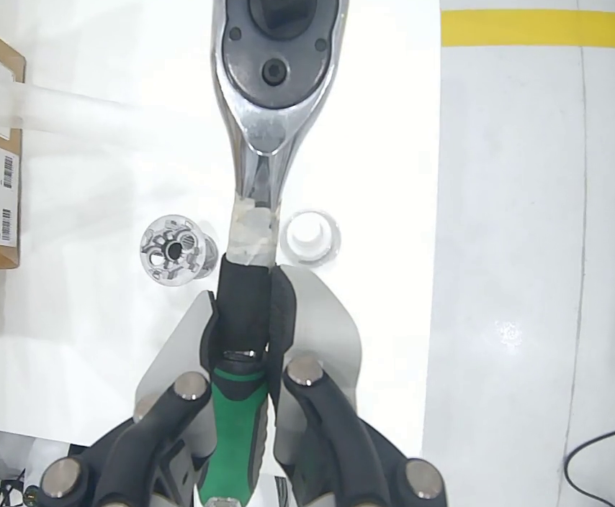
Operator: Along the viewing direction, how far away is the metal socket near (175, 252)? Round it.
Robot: It's 27 cm away.
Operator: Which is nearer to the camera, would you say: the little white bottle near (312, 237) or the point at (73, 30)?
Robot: The little white bottle near (312, 237) is closer.
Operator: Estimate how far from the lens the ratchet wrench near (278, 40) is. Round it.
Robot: Approximately 9 cm.
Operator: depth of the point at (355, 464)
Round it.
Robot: Around 6 cm.
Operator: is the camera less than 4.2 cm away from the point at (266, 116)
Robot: No
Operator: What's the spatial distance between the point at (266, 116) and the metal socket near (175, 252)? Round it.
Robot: 20 cm or so.
